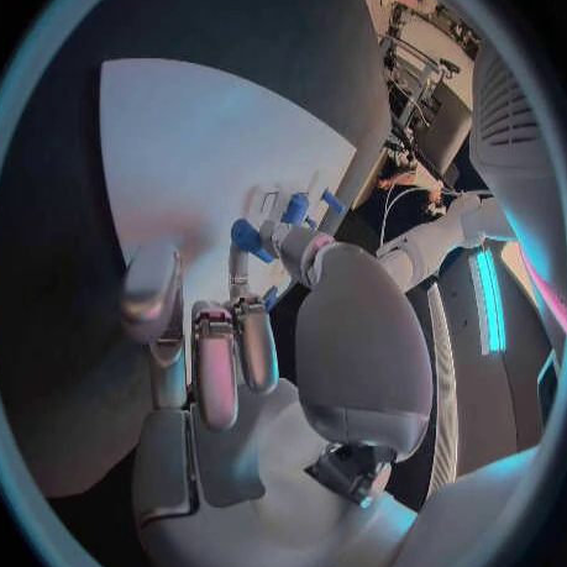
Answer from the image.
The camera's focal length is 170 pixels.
<question>What's the z-distance of point column 141, row 353 from the camera? (in millimetres) Roughly is fine. Digits only.</question>
<answer>127</answer>
<question>Of point column 288, row 161 and point column 180, row 201, which lies nearer to the camera?</question>
<answer>point column 180, row 201</answer>
<question>Which one is deeper in the image, point column 153, row 180 or point column 357, row 124?</question>
<answer>point column 357, row 124</answer>
<question>please estimate depth for point column 285, row 184
(in millimetres) Roughly is fine. Digits only.</question>
<answer>173</answer>
